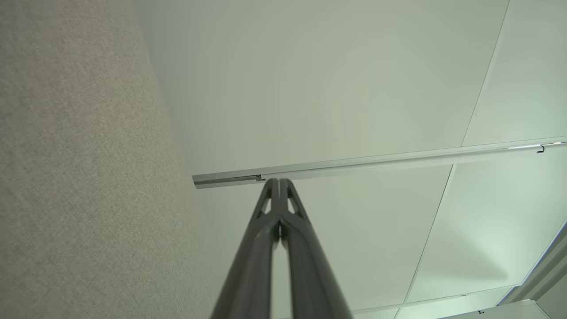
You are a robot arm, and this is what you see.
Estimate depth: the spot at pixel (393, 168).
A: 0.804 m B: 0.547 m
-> A
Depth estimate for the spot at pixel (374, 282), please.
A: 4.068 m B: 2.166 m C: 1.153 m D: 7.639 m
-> C
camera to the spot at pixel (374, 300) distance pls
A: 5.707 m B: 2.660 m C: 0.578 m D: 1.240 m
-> D
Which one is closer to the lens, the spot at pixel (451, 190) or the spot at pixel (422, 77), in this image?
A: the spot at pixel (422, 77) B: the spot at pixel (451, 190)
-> A
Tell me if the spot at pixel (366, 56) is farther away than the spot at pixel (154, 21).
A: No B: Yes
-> B
